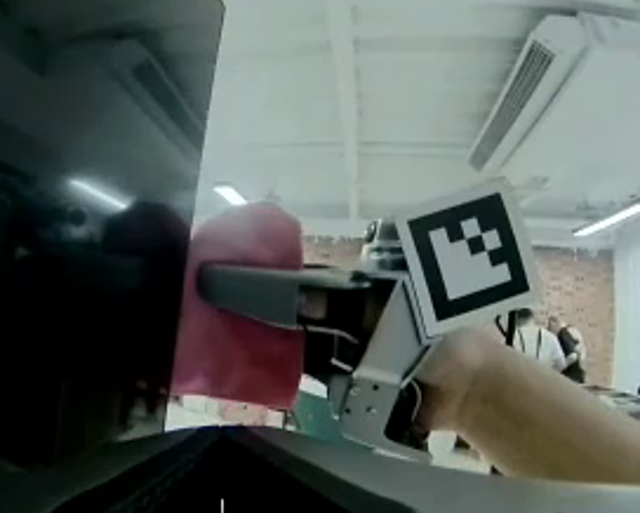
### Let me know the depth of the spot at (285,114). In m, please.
2.57 m from the camera.

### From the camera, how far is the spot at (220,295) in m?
It's roughly 0.22 m from the lens.

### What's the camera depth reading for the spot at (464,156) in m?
I'd say 3.10 m.

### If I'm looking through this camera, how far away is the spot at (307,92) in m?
Close to 2.29 m.

